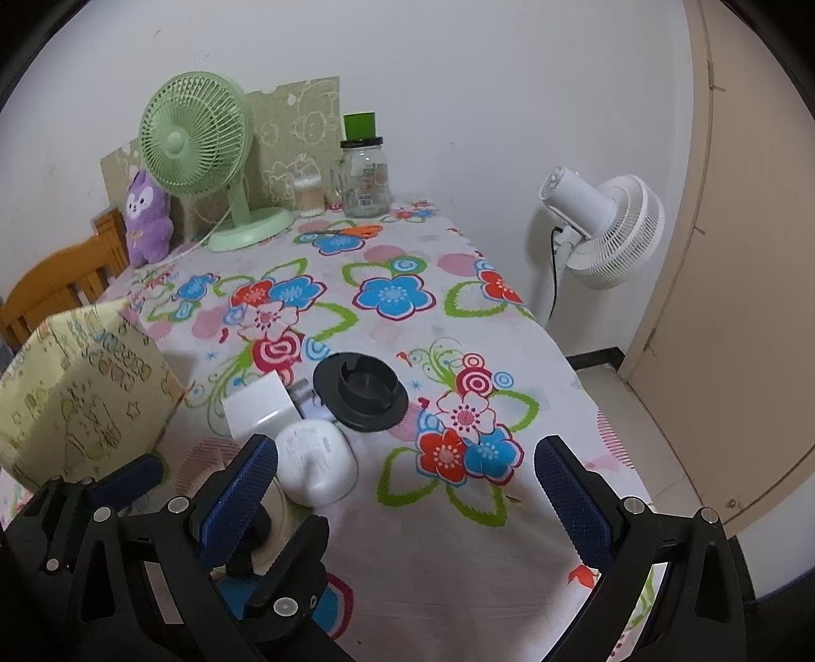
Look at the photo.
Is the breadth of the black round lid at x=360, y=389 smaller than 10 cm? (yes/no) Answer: yes
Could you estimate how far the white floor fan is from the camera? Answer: 50.2 cm
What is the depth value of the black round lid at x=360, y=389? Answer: 19.2 cm
